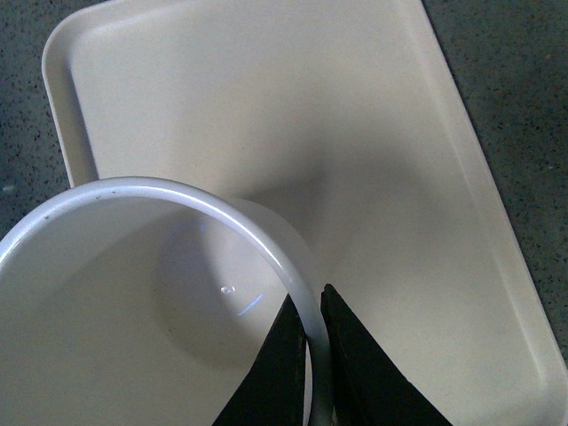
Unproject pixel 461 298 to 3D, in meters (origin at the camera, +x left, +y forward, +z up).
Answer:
(-0.097, 0.193, -0.045)

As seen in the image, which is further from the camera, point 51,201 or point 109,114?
point 109,114

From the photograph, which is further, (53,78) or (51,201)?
(53,78)

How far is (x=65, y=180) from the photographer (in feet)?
0.650

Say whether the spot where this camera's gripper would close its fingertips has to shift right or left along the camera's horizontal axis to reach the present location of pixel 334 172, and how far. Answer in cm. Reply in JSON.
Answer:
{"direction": "right", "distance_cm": 2.0}

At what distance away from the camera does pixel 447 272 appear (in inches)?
7.64

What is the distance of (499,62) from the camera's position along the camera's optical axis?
21.0cm

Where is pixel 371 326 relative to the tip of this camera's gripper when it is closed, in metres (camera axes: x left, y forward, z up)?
(-0.039, 0.090, -0.036)

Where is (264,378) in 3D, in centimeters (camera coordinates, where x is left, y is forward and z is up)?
(0.4, 6.5, -3.0)

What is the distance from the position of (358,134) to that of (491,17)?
0.113 metres

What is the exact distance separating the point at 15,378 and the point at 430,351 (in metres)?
0.181

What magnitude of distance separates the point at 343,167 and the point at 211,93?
0.087 meters

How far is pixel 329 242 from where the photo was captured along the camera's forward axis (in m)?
0.195

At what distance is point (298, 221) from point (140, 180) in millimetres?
123

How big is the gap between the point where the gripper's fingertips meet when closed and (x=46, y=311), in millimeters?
79

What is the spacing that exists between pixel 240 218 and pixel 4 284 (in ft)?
0.201

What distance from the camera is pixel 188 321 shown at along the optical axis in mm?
168

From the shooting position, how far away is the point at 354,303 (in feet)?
0.628

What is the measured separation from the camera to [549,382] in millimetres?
186

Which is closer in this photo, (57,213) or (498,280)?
(57,213)

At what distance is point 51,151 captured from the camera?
20.0cm

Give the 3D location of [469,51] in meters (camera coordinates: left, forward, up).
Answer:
(-0.111, 0.211, 0.100)

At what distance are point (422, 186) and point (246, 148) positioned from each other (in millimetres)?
102

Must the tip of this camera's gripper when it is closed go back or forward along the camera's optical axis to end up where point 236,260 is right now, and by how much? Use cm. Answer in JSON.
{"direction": "forward", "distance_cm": 7.3}

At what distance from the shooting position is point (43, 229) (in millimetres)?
83
